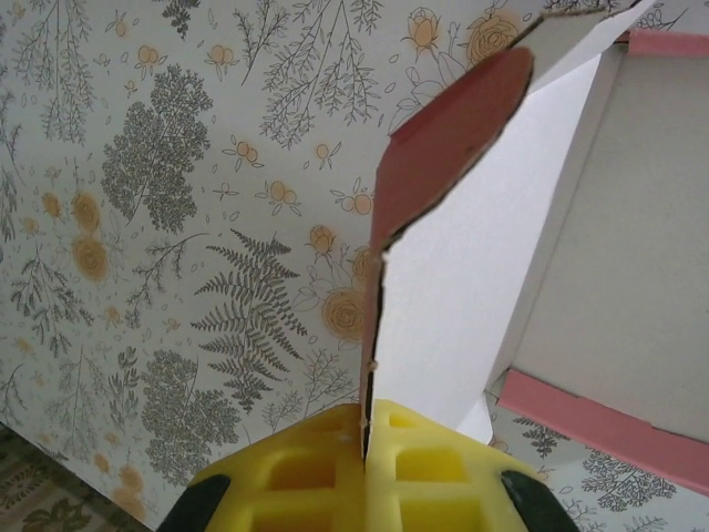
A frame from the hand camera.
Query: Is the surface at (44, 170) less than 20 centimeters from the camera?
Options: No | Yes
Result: No
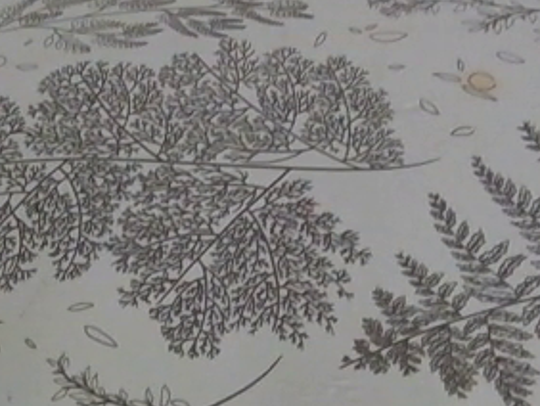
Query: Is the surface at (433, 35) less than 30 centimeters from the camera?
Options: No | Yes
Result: Yes
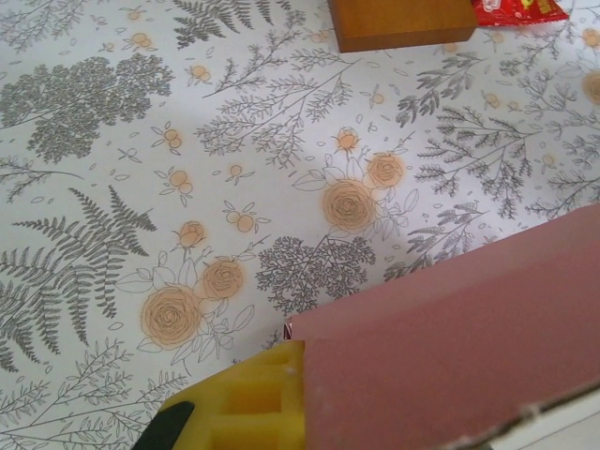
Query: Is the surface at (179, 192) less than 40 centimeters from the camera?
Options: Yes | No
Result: Yes
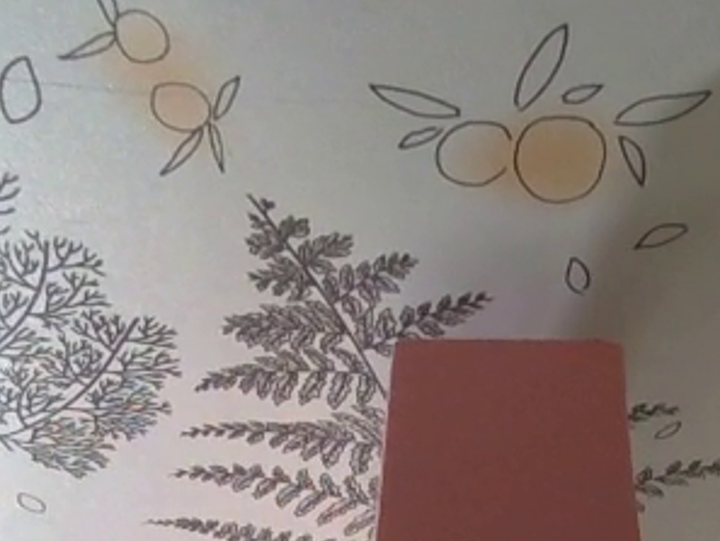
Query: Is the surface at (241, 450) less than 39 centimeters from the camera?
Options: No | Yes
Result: Yes
